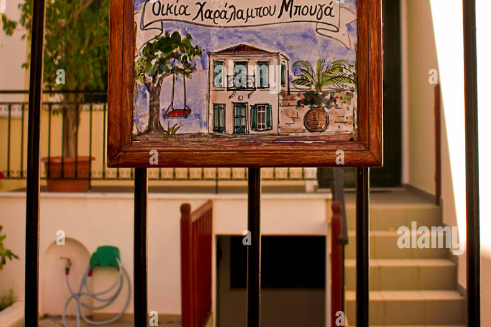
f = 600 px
**Hey, how wide's the terracotta flower pot @ column 67, row 174?
a) 0.35 metres
b) 0.22 metres**
a) 0.35 metres

**The coiled hose @ column 93, row 306 from the terracotta flower pot @ column 67, row 174, distance?
a) 0.22 metres
b) 0.61 metres
c) 0.36 metres
d) 1.04 metres**
d) 1.04 metres

